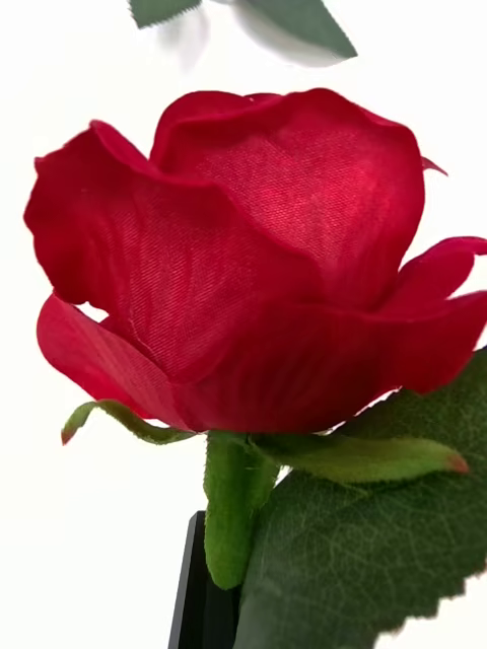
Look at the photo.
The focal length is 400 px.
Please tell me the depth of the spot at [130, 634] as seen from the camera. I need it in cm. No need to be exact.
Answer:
about 20 cm
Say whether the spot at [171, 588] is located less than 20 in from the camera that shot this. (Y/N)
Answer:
Y
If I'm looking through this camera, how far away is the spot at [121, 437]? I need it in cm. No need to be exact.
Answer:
about 20 cm
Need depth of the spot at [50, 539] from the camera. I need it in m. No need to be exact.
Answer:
about 0.19 m
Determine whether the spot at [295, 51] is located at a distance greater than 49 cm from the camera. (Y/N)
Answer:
N
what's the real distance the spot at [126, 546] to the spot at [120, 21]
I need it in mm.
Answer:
about 262 mm
